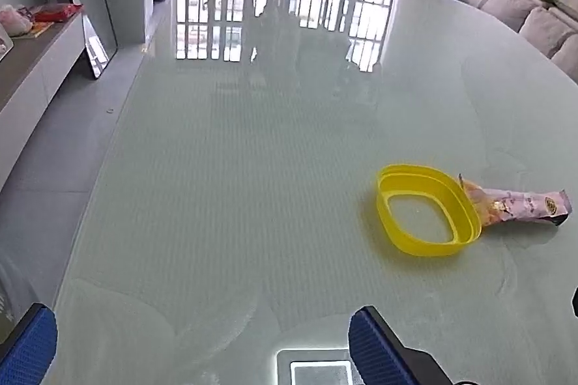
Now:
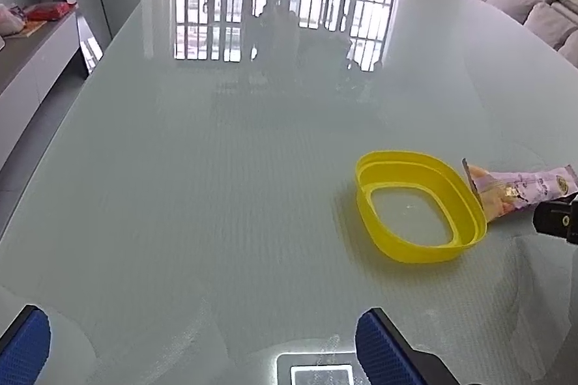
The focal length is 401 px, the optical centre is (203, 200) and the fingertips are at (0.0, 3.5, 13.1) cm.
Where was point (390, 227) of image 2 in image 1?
[401, 226]
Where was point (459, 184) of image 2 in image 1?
[460, 193]
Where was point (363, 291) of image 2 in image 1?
[375, 278]
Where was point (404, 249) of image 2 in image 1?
[413, 244]
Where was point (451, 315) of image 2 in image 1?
[452, 304]
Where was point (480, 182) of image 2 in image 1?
[472, 195]
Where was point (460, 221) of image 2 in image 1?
[459, 224]
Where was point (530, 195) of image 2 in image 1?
[516, 211]
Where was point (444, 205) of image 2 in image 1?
[447, 210]
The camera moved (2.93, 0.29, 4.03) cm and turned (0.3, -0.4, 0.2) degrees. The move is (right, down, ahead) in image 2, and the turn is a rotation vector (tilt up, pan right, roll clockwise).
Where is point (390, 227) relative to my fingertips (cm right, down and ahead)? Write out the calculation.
Same point in image 1: (401, 226)
Lens distortion: too large to triangulate
Estimated depth ≈ 19.2 cm
Right of the camera ≈ 9.7 cm
Down from the camera ≈ 1.4 cm
From the fingertips = (right, down, depth) - fingertips = (9.7, 1.4, 19.2) - (0.0, 3.5, 13.1) = (9.7, -2.1, 6.1) cm
Would the fingertips close on that exact spot? no
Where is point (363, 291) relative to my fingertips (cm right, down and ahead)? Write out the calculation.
Same point in image 1: (375, 278)
Lens distortion: too large to triangulate
Estimated depth ≈ 16.9 cm
Right of the camera ≈ 7.3 cm
Down from the camera ≈ 4.1 cm
From the fingertips = (right, down, depth) - fingertips = (7.3, 4.1, 16.9) - (0.0, 3.5, 13.1) = (7.3, 0.6, 3.8) cm
Would the fingertips close on that exact spot? no
